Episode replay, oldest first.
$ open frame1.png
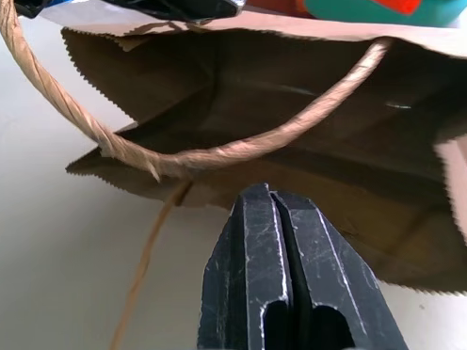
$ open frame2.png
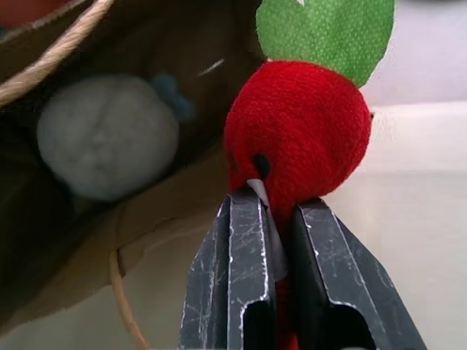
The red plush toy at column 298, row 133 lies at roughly 8.4 centimeters from the camera.
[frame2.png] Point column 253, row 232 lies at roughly 7.0 centimeters from the camera.
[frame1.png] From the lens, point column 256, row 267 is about 6.3 centimeters away.
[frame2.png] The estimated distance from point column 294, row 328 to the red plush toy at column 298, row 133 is 4.1 centimeters.
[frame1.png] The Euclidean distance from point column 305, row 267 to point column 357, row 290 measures 0.9 centimeters.
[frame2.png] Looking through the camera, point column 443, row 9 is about 28.0 centimeters away.
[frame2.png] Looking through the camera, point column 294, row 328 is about 7.4 centimeters away.
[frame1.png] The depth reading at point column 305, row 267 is 6.4 centimeters.
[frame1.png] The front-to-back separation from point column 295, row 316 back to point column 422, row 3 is 29.0 centimeters.
